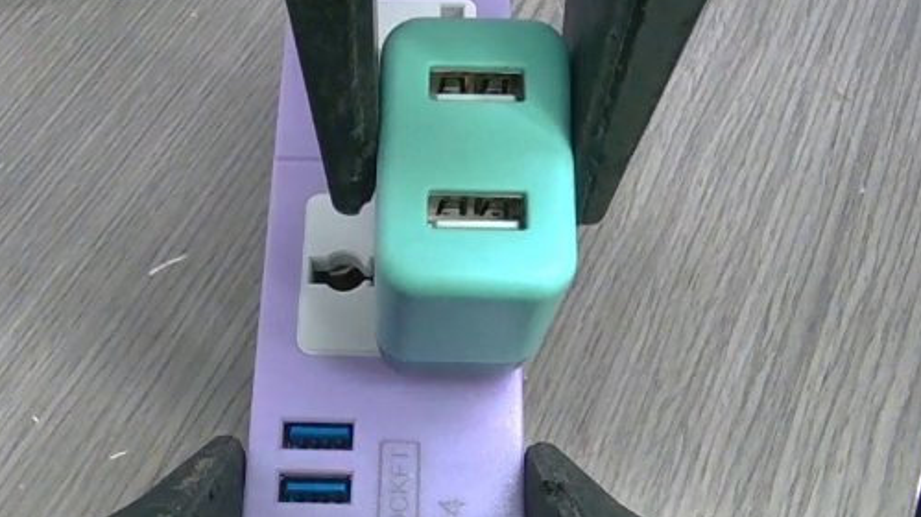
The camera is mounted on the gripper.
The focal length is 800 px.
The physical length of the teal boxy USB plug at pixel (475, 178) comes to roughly 5 cm.
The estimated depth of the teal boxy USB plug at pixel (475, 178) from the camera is 10 cm.
